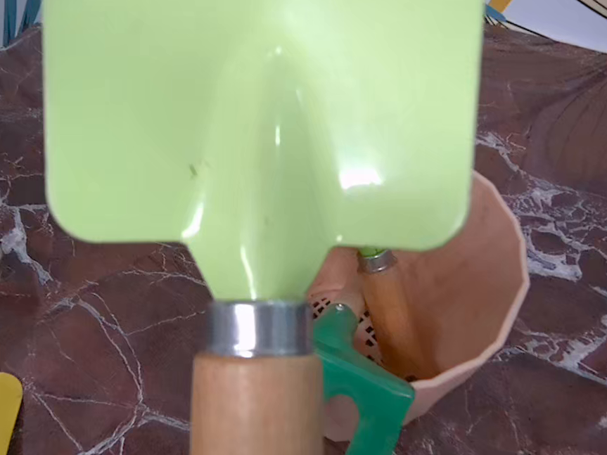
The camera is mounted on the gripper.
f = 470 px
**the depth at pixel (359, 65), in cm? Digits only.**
7.8

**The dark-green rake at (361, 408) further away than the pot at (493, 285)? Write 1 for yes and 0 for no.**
0

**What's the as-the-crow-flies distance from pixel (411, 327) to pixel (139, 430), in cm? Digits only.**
17.6

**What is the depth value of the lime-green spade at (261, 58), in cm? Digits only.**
7.7

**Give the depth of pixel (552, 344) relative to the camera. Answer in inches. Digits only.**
13.0

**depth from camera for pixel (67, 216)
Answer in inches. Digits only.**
3.1

